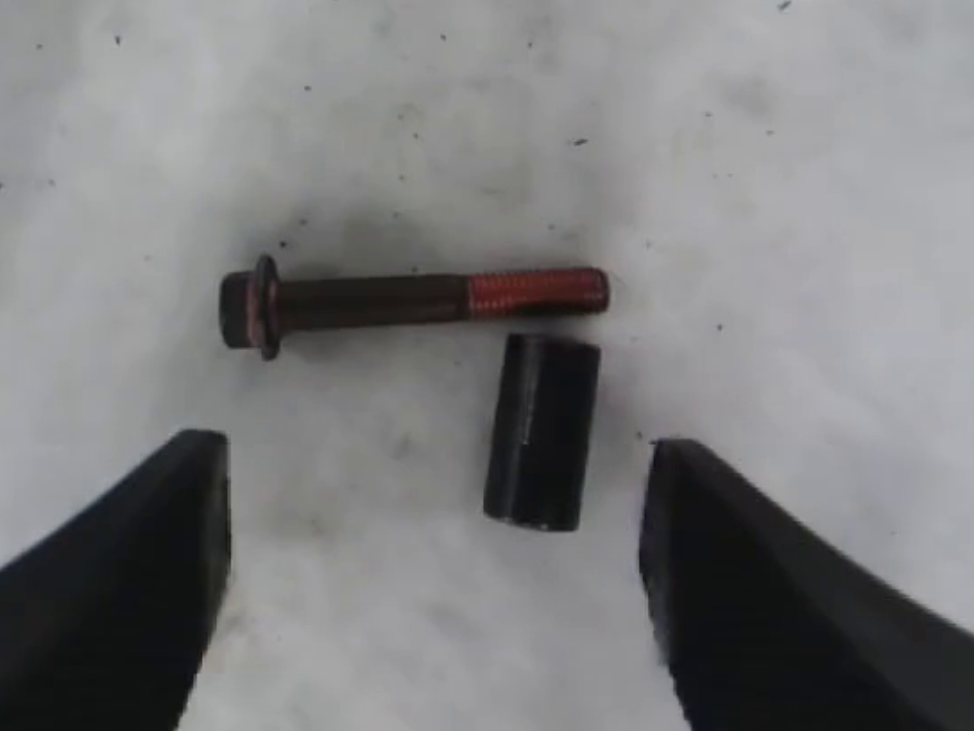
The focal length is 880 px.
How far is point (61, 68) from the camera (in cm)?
19.1
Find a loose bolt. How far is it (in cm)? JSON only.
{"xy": [410, 303], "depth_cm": 17.0}
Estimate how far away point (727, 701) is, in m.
0.09
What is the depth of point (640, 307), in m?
0.18
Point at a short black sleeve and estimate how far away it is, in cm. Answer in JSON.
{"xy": [543, 432], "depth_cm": 16.4}
